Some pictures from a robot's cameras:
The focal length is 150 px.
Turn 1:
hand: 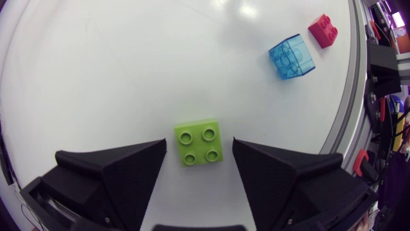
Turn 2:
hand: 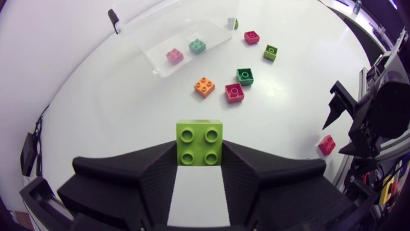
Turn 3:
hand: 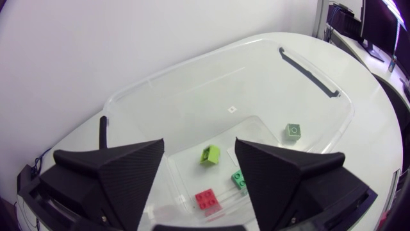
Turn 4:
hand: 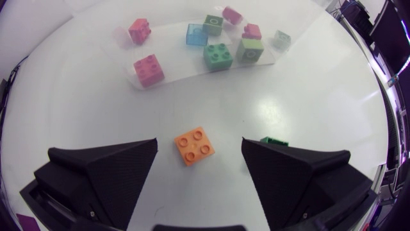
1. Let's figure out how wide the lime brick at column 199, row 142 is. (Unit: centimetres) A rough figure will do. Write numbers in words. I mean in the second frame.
three centimetres
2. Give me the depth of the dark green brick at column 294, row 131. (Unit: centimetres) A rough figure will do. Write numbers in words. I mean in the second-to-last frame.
twenty-six centimetres
